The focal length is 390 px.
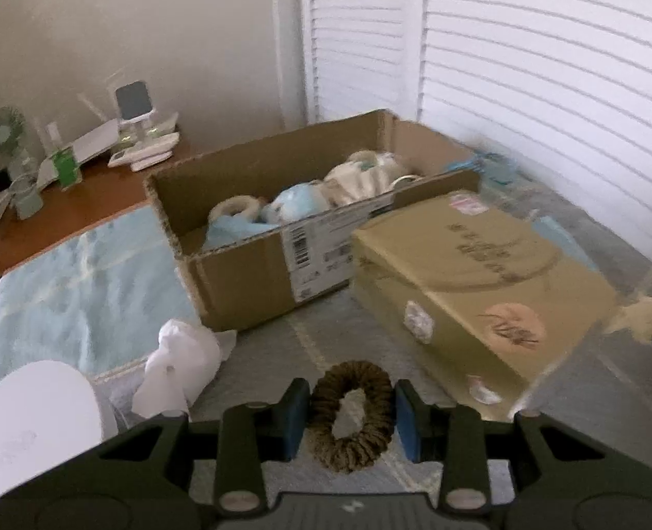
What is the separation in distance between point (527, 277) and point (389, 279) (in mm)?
74

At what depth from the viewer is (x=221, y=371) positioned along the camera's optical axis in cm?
21.8

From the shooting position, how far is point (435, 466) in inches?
6.54

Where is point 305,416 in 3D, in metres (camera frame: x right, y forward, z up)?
(-0.008, 0.125, -0.052)

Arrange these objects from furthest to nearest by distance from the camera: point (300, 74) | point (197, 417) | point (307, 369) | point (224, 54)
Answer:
1. point (300, 74)
2. point (224, 54)
3. point (307, 369)
4. point (197, 417)

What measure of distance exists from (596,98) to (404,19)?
1.009 ft

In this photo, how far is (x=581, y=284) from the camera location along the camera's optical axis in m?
0.173

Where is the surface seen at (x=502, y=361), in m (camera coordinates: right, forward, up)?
(0.073, 0.145, -0.039)

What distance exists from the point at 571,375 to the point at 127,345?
0.959 feet

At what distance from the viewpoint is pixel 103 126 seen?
690 mm

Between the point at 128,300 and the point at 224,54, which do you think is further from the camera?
the point at 224,54

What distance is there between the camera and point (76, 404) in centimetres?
12.8

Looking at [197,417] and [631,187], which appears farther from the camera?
[631,187]

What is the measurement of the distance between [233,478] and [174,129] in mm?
810

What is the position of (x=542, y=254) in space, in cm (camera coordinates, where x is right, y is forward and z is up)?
(12.0, 19.1, 0.8)

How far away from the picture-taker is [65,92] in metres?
0.643

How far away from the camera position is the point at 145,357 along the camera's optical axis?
0.230 meters

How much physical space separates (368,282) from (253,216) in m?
0.114

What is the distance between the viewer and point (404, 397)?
0.389ft

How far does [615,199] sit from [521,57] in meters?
0.185

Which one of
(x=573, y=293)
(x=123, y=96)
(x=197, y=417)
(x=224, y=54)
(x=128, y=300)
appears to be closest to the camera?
(x=573, y=293)

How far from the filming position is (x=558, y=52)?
0.297 m
